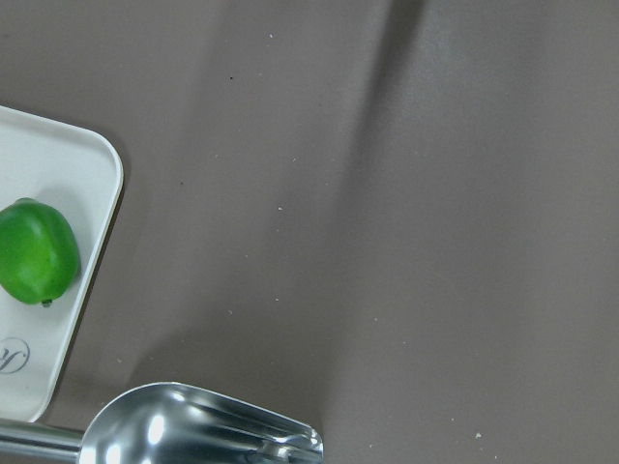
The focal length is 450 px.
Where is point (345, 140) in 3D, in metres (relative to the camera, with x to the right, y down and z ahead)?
(0.025, -0.065, 0.322)

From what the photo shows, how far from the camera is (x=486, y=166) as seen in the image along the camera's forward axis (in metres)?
0.314

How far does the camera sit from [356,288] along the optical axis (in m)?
0.311

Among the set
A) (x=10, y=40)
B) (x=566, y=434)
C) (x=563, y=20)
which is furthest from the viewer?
(x=10, y=40)

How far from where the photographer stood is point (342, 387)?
30.5cm

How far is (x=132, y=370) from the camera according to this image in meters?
0.315

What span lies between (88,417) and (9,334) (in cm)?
8.3

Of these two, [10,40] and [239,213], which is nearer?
[239,213]

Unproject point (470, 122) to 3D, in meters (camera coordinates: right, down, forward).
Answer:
(0.113, -0.077, 0.317)

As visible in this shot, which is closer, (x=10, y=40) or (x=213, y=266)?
(x=213, y=266)

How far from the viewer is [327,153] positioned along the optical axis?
0.322 metres

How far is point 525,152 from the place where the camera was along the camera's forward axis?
313 mm

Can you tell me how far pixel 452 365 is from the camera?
0.991ft

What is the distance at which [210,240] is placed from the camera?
0.321 metres

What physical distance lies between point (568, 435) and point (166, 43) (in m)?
0.395

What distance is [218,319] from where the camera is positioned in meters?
0.315

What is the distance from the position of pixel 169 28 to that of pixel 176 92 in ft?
0.168

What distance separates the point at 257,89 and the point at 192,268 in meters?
0.139

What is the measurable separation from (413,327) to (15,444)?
0.266 metres

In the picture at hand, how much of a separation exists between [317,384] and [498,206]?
0.175 meters

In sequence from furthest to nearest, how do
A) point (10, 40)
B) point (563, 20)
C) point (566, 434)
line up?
1. point (10, 40)
2. point (563, 20)
3. point (566, 434)

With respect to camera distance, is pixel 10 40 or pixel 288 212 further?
pixel 10 40

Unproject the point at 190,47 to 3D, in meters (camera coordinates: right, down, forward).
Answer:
(-0.091, -0.138, 0.337)
